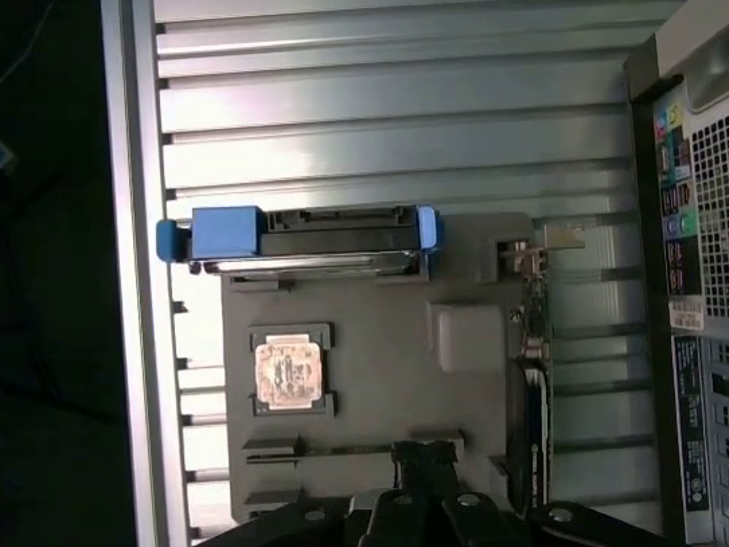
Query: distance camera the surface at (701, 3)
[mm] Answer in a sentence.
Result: It's roughly 269 mm from the lens.
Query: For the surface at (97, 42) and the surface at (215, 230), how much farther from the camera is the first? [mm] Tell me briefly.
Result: Something like 1037 mm.
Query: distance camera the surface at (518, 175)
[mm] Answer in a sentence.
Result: It's 373 mm away.
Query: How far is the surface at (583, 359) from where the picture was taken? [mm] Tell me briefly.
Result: Depth: 365 mm.
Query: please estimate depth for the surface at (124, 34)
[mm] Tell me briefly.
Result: Maybe 385 mm.
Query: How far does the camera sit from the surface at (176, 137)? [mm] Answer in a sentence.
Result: Its depth is about 384 mm.
